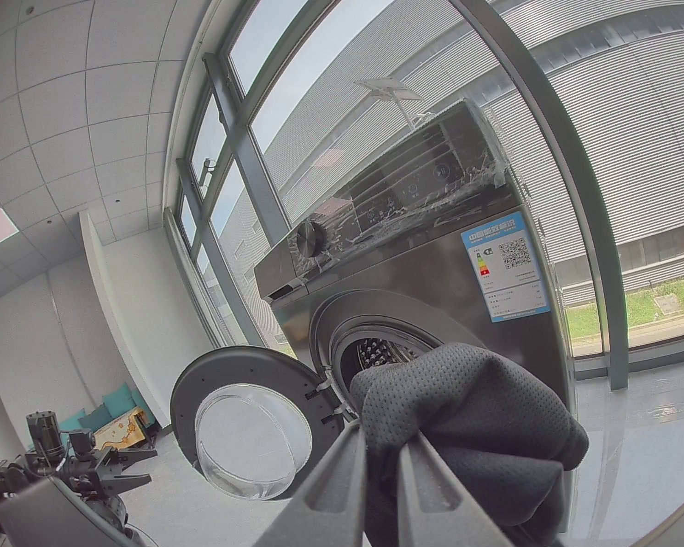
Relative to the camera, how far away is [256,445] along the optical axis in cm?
47.4

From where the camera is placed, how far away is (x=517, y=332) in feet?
0.715

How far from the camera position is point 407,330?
0.340 meters

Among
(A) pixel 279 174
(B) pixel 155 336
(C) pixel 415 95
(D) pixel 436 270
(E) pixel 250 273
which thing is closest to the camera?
(D) pixel 436 270

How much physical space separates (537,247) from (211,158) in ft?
8.660

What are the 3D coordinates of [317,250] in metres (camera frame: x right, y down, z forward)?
(-0.040, -0.038, 0.394)

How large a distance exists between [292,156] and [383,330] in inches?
52.76

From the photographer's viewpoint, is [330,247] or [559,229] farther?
[559,229]

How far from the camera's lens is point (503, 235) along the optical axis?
0.205 m

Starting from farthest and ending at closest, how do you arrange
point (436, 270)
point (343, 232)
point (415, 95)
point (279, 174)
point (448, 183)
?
point (279, 174) → point (415, 95) → point (343, 232) → point (436, 270) → point (448, 183)

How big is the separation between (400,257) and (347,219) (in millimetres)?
95

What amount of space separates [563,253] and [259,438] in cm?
102.0

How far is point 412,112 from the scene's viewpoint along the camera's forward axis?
2.665 feet

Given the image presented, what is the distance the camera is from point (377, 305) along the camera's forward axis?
1.174 ft

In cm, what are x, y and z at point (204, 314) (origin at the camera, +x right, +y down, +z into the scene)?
(-206.7, 57.1, 334.6)

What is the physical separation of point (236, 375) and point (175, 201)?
13.080ft

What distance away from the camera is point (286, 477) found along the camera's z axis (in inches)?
17.15

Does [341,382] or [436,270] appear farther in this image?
[341,382]

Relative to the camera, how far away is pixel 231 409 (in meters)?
0.491

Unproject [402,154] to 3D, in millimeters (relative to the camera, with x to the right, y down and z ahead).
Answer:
(67, -140, 258)

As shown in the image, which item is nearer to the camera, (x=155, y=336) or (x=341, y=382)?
(x=341, y=382)

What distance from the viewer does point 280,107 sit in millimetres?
1330

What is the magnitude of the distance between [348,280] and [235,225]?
2187mm
